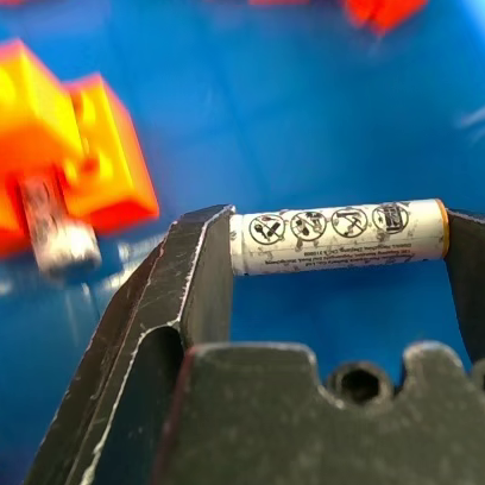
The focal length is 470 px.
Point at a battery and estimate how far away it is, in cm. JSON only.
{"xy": [392, 232], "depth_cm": 10.3}
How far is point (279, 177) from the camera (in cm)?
12.3
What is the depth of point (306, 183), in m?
0.12
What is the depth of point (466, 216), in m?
0.10
